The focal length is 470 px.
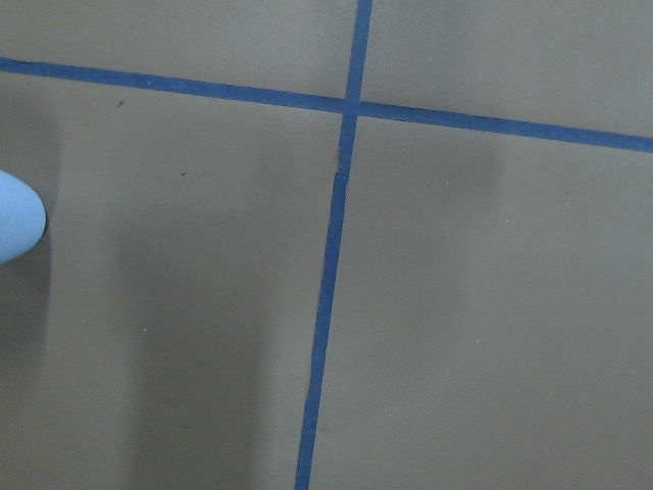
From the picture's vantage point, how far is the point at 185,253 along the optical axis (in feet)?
1.084

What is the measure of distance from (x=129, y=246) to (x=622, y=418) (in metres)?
0.369

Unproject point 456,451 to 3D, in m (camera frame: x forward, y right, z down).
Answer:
(0.333, 0.091, 0.147)

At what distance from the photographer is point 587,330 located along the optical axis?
0.332m

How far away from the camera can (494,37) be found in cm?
32.7

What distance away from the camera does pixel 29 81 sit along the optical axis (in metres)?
0.328

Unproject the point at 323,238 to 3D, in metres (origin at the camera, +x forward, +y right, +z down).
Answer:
(0.330, -0.003, -0.004)

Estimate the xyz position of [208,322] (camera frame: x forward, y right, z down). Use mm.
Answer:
(332, -84, 55)

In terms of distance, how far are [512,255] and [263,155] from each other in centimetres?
18.7

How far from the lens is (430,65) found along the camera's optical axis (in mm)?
327

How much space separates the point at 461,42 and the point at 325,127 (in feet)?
0.363

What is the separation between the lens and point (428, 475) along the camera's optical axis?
1.095 ft

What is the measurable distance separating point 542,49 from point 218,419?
1.126ft

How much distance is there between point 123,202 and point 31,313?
10.3cm

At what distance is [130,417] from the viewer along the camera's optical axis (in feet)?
1.093

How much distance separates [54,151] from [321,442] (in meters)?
0.277

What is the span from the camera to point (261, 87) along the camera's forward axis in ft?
1.075

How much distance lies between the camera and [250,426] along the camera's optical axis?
0.333m
